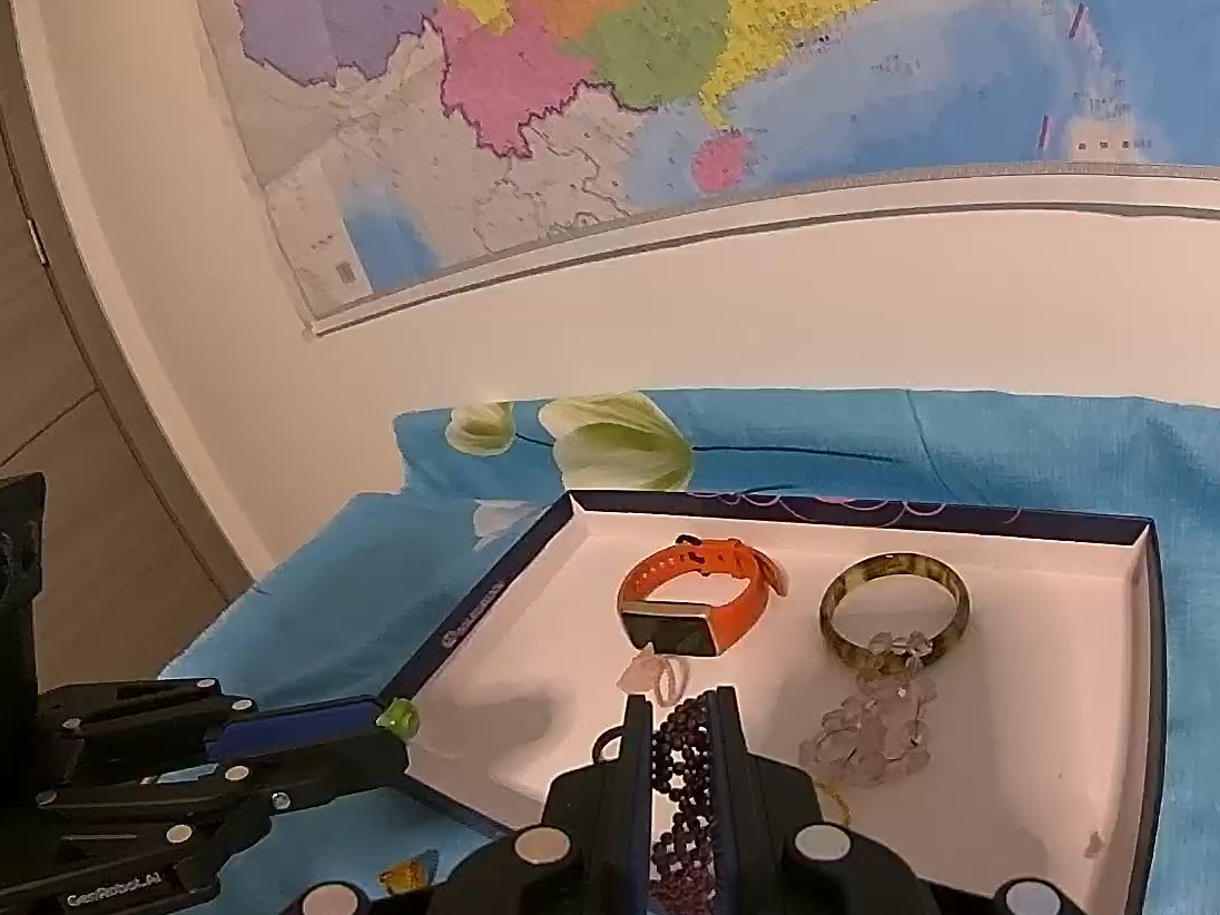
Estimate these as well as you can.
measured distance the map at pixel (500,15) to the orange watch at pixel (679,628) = 0.35 meters
